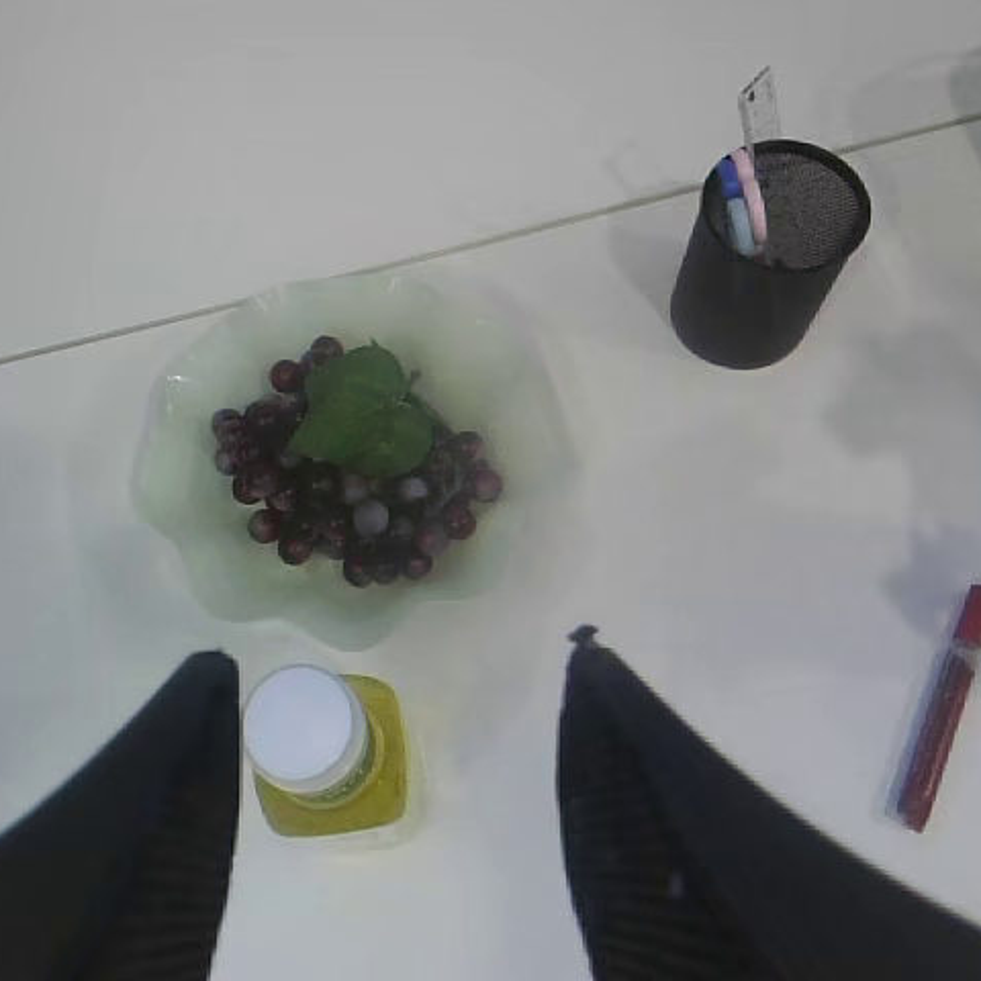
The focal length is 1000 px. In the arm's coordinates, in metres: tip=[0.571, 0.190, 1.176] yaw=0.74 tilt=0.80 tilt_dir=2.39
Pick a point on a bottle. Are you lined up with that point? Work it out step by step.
Bottle: at (321, 730)
Where the gripper would land if it went straight down: (452, 874)
Error right in the image: about -0.038 m
Error up in the image: about 0.035 m
Image right, in the arm's axes = (cos(yaw), sin(yaw)) = (cos(0.74), sin(0.74)) = (0.738, 0.674)
Image up, in the arm's axes = (-sin(yaw), cos(yaw)) = (-0.674, 0.738)
Move = error right * image right + error up * image up = -0.038 * (0.738, 0.674) + 0.035 * (-0.674, 0.738) = (-0.052, 0.000) m
Target = tip + move = (0.571, 0.190) + (-0.052, 0.000) = (0.519, 0.190) m
Distance to move = sqrt((-0.052)^2 + 0.000^2) = 0.052 m
Lined up (within 0.02 m)? 0.052 >= 0.02, so no
